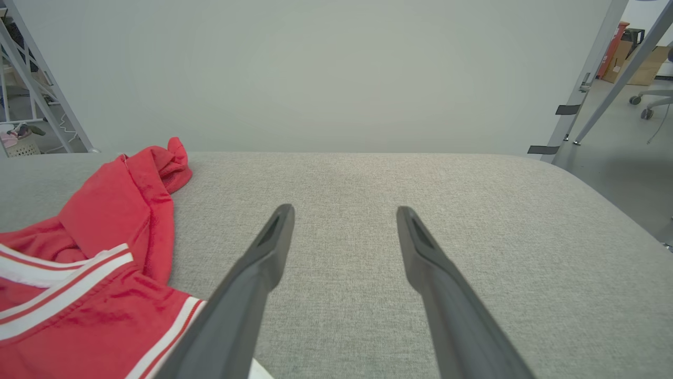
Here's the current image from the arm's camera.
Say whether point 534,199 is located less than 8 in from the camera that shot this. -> No.
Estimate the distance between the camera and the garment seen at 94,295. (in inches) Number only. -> 6.4
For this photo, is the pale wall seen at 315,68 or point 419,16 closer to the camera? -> point 419,16
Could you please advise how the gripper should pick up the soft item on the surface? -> Pinch a raised fold of the fabric gently between the fingers and lift it slowly so it doesn't snag or slip.
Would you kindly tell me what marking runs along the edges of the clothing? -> It has white bands with a thin red line running along them.
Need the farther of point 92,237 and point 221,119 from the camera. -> point 221,119
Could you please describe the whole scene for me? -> The camera looks past two dark gripper fingers onto a grey, fabric-like surface, with a red and white garment lying on the left. A plain pale panel stands behind the surface. Metal frame parts can be seen on both sides, with cardboard boxes and a wheeled chair base in the background on the right.
